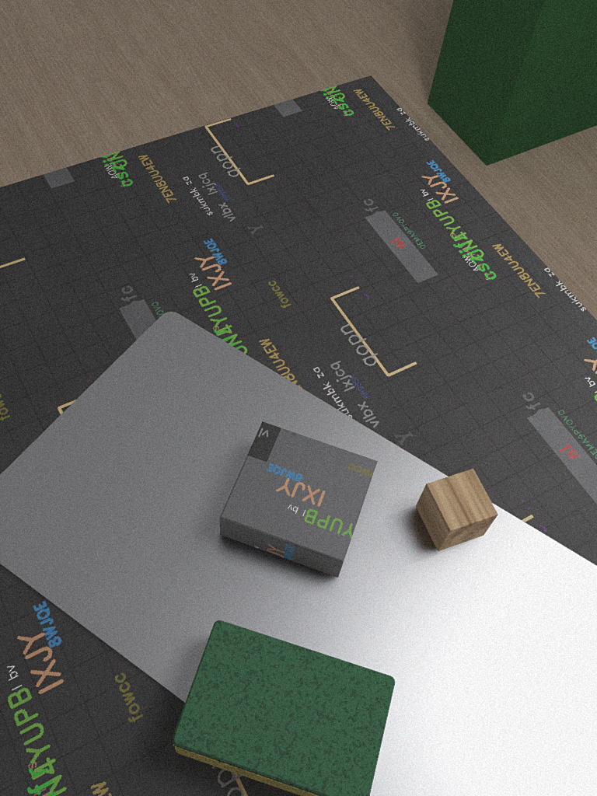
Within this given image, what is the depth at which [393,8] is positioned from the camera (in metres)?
2.314

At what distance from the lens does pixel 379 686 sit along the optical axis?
440mm

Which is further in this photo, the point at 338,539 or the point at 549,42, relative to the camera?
the point at 549,42

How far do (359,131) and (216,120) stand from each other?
1.362m

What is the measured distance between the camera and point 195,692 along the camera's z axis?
43.1 cm

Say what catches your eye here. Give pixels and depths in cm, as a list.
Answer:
- sponge (284, 714): 42.8 cm
- box (298, 498): 49.8 cm

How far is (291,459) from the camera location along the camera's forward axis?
513mm

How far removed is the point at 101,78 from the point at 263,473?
6.006 ft

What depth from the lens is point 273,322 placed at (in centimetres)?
60.8

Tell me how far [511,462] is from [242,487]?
0.634ft

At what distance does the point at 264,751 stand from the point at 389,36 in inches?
86.61

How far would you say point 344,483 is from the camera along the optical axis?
506 mm

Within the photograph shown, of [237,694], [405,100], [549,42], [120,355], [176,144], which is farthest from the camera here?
[405,100]

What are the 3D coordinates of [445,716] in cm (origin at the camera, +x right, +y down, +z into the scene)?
(8.5, 18.4, 46.2)

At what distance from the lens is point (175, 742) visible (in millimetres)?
417

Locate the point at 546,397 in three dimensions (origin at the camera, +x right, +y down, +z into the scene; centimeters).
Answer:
(18.3, 0.0, 59.0)

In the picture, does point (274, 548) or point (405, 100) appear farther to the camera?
point (405, 100)

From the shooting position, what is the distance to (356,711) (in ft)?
1.416
